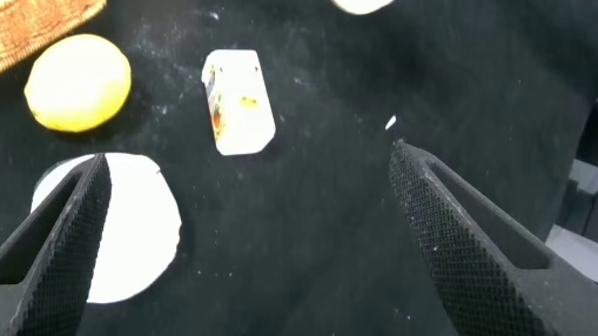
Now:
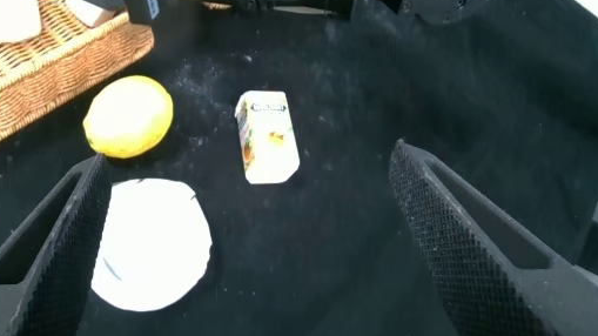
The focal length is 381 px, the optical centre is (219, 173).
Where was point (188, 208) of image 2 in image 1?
[154, 184]
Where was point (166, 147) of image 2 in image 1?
[125, 117]
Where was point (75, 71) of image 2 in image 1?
[12, 31]
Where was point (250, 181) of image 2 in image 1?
[222, 152]
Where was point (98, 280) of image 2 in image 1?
hidden
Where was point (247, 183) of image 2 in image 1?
[218, 155]
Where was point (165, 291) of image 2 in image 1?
[135, 278]
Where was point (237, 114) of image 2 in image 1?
[205, 78]
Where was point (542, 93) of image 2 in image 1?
[521, 49]
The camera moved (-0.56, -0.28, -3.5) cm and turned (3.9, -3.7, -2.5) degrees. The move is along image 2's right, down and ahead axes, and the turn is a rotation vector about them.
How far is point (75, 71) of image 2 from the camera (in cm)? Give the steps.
Match in image 1: (12, 31)
Lens distortion: small
Without the rotation = (12, 31) rotated by (-3.9, 3.7, 2.5) degrees = (52, 56)
Disparity in x = 52 - 75 = -23 px
Pixels from centre = 52 - 219 = -167 px
Depth = (focal length × move right - pixels from centre × move ahead) / disparity = (381 × (-0.56) - (-167) × (-3.5)) / (-23) = (-213.36 - 584.5) / (-23) = -797.86 / (-23) = 34.7 cm
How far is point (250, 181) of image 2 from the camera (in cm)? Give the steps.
Match in image 1: (222, 152)
Lens distortion: small
Without the rotation = (222, 152) rotated by (-3.9, 3.7, 2.5) degrees = (247, 179)
Disparity in x = 247 - 250 = -3 px, too small to triangulate
Depth ≈ 36.4 cm
